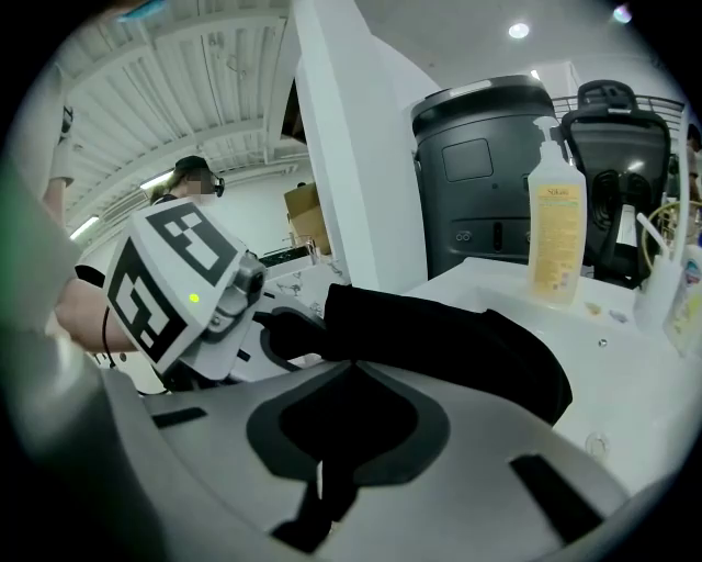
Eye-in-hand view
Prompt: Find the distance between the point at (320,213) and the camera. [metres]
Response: About 1.521 m

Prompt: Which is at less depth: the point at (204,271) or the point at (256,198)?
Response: The point at (204,271)

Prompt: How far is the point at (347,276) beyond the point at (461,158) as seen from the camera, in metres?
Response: About 0.403 m

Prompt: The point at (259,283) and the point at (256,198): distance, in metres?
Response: About 3.885 m

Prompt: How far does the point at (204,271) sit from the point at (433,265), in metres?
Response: About 0.698 m

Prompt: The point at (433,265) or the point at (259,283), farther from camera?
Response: The point at (433,265)

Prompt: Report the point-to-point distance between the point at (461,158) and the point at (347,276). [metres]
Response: About 0.668 m

